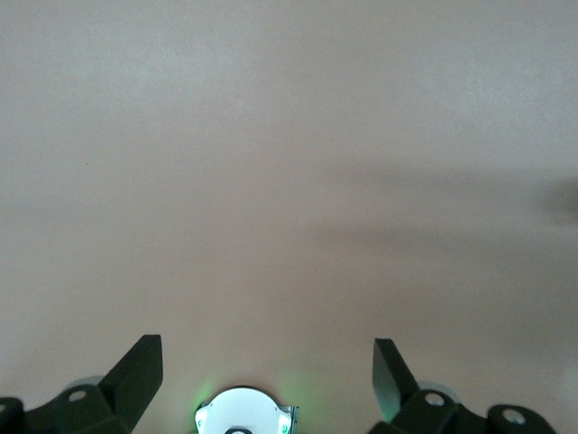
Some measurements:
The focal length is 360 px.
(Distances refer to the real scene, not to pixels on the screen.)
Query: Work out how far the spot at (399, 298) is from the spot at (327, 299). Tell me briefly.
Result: They're about 131 mm apart.
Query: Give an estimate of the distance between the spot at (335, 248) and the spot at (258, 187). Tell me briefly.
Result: About 167 mm apart.
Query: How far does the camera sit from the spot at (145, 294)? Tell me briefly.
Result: 638 mm or so.
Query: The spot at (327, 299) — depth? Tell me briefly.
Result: Roughly 645 mm.
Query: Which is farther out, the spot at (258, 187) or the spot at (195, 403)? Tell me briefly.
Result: That would be the spot at (195, 403).
